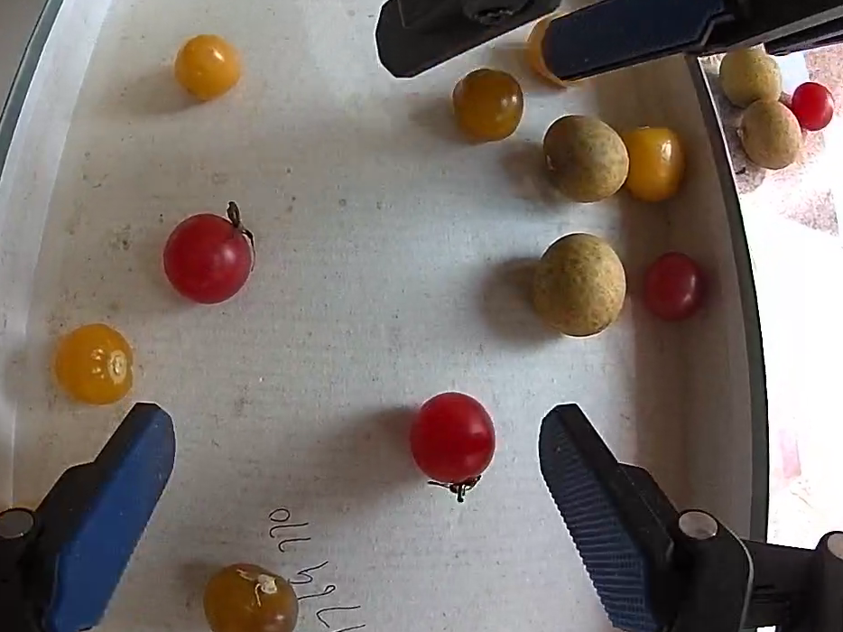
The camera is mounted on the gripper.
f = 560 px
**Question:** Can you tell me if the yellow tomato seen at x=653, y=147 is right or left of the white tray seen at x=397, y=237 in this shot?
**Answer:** right

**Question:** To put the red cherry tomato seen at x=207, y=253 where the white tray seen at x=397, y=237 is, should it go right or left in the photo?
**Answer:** right

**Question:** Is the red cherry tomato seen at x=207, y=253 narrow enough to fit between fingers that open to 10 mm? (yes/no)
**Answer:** no

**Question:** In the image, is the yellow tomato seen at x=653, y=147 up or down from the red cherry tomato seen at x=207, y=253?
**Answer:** up

